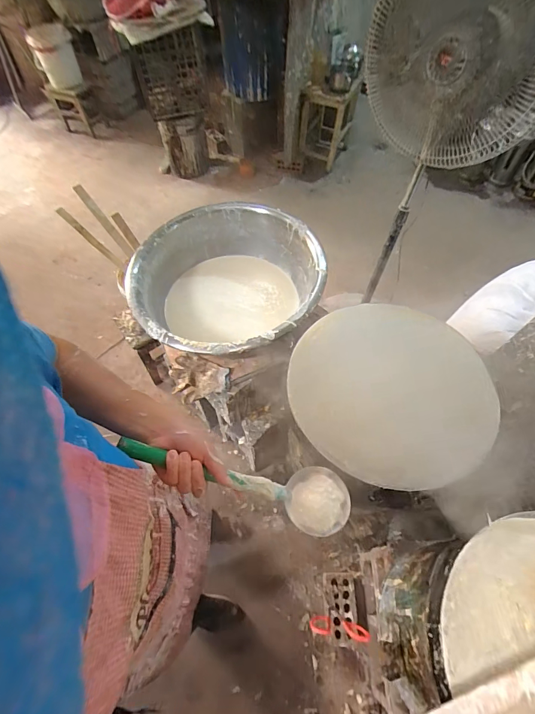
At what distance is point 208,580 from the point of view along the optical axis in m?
1.236

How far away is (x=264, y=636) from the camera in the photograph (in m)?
1.165

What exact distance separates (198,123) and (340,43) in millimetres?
992

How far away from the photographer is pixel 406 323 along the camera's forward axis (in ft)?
2.472

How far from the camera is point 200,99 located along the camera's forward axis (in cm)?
224.7

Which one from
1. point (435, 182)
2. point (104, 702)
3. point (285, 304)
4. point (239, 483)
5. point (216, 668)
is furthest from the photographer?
point (435, 182)

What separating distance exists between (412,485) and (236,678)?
1.009 meters

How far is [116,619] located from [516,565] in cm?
55.0

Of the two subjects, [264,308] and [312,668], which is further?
[312,668]

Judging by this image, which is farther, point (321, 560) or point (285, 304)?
point (321, 560)

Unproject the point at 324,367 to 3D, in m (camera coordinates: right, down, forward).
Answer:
(0.129, 0.024, 0.815)

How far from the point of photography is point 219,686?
43.70 inches

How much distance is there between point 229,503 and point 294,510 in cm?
93.1

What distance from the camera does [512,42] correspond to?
0.877 m

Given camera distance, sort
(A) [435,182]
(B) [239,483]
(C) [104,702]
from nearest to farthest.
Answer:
1. (C) [104,702]
2. (B) [239,483]
3. (A) [435,182]

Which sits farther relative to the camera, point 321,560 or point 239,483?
point 321,560

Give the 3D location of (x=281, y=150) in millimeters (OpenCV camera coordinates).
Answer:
(99, -1445, 2512)

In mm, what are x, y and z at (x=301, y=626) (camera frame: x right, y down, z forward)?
(114, 895, 1192)

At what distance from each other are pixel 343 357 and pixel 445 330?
213 mm

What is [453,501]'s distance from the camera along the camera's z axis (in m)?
1.215

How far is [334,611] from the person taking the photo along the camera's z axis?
113.8 cm

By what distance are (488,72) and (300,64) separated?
1.675 meters

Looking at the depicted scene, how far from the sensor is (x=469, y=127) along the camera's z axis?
39.72 inches
